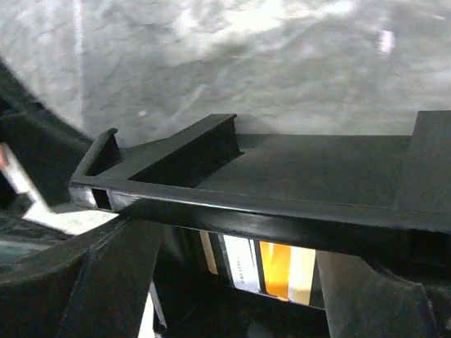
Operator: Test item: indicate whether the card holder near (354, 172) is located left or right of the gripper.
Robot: right
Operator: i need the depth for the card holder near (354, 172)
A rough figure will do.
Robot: 5 inches
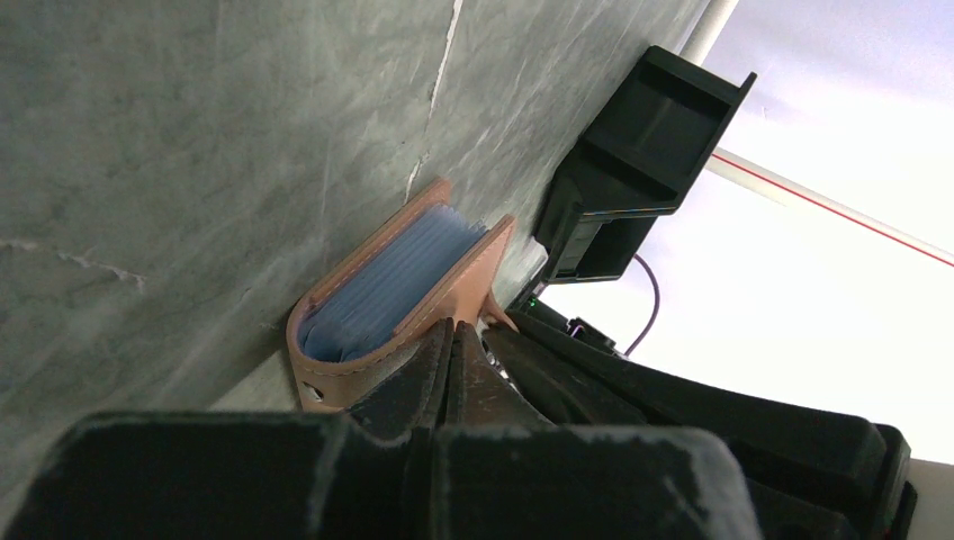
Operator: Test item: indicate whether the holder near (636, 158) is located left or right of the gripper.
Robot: right
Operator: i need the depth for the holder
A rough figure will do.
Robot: 12 inches
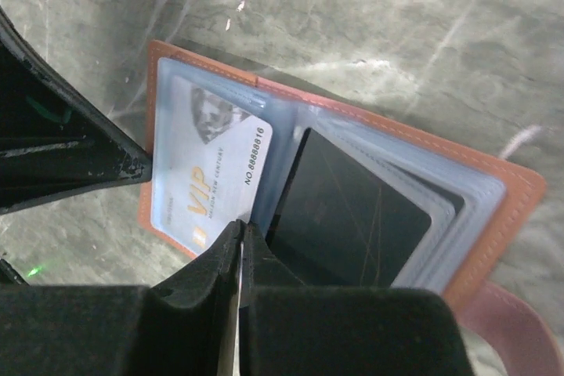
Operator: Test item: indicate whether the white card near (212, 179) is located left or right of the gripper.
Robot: left
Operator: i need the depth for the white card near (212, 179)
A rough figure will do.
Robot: 6 inches
